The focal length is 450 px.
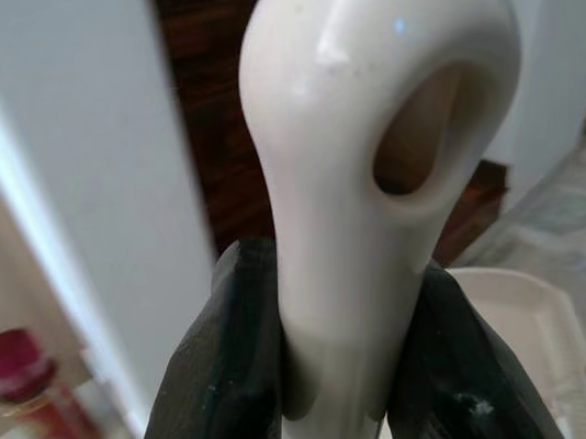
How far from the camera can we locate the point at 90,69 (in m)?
0.389

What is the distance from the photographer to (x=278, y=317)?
6.6 centimetres

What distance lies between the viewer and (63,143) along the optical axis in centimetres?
39.6

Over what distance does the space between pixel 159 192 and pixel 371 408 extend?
43.8 cm

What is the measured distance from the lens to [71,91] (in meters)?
0.385

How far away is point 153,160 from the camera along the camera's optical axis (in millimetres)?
460

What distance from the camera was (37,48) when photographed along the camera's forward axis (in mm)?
357

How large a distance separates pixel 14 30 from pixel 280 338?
38.2 centimetres

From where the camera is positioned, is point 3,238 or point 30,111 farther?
point 3,238

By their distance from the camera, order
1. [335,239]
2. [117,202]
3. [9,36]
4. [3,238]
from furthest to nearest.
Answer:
[3,238]
[117,202]
[9,36]
[335,239]

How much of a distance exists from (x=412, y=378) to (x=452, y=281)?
1.8 cm

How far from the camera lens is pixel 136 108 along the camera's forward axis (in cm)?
42.8

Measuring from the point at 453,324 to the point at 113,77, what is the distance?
16.21 inches

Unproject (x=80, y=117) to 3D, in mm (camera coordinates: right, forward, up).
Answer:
(-187, 398, 89)

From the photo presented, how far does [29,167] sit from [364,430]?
39.8 centimetres

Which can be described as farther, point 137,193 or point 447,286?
point 137,193

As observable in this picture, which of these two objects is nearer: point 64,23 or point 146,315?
point 64,23

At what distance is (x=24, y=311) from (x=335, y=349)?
101.9 cm

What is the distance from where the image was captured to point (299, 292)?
0.202 feet

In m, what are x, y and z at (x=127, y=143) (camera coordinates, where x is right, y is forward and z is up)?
(-0.160, 0.436, 0.074)

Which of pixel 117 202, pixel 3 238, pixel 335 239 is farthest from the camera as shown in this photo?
pixel 3 238

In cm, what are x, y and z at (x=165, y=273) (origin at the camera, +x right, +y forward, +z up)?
(-15.0, 52.4, -6.4)

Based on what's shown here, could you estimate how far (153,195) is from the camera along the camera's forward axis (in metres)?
0.476
